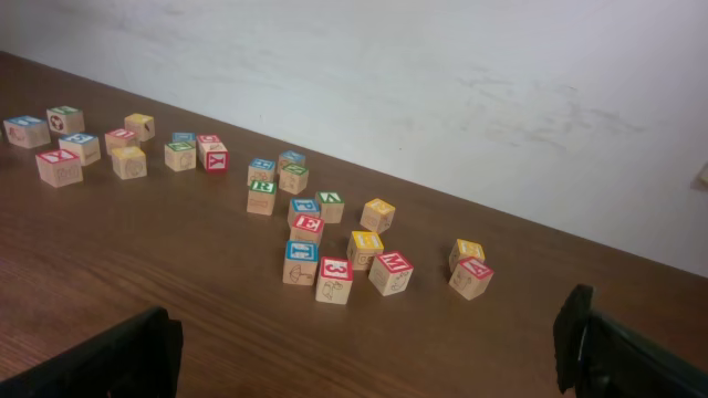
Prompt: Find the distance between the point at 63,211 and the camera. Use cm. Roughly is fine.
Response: It's 37 centimetres away.

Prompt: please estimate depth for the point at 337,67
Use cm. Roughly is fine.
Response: Approximately 59 centimetres.

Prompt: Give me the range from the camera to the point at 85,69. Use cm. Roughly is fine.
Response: Estimated at 74 centimetres.

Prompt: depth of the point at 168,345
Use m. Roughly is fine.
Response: It's about 0.09 metres away.

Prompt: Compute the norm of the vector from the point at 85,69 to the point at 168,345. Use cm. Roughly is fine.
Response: About 88 centimetres, straight-line.

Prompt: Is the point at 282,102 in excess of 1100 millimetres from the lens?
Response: no

